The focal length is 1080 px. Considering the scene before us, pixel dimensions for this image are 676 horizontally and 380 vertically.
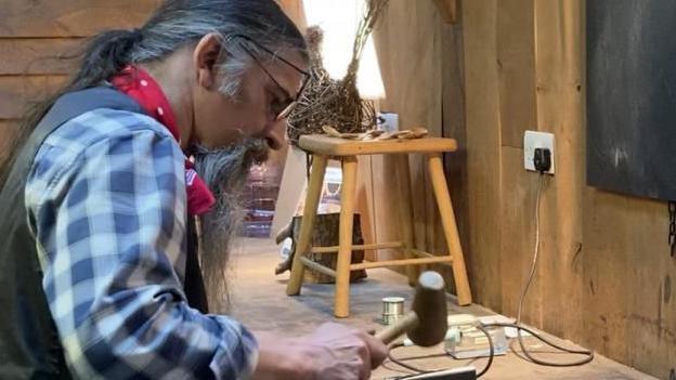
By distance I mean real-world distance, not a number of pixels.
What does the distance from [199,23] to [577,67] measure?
158 cm

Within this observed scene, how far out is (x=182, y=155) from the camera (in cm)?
113

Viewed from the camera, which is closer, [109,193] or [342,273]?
[109,193]

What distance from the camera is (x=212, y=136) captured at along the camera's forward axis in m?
1.32

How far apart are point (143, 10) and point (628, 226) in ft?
6.08

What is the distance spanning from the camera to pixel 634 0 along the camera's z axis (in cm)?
237

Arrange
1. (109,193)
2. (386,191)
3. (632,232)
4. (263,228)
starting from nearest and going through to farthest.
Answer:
1. (109,193)
2. (632,232)
3. (386,191)
4. (263,228)

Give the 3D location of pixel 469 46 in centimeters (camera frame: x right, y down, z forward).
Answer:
(39, -43, 323)

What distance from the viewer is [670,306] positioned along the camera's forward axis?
7.88 feet

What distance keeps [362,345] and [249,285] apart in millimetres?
2537

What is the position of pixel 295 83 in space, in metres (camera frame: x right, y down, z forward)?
(-0.05, -0.13, 1.36)

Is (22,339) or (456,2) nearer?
(22,339)

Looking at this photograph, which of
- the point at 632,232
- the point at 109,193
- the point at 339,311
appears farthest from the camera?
the point at 339,311

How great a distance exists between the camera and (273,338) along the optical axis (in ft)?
3.73

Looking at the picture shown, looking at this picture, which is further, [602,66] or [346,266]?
[346,266]

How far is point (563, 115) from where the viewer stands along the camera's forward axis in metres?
2.73

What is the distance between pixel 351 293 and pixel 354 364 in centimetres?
237

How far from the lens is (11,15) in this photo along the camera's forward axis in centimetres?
357

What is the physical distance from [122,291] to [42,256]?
12 centimetres

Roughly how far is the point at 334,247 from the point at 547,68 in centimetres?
106

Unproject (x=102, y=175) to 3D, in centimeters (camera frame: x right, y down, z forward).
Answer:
(-23, -1, 103)

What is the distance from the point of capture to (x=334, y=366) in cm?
116

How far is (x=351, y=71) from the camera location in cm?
348
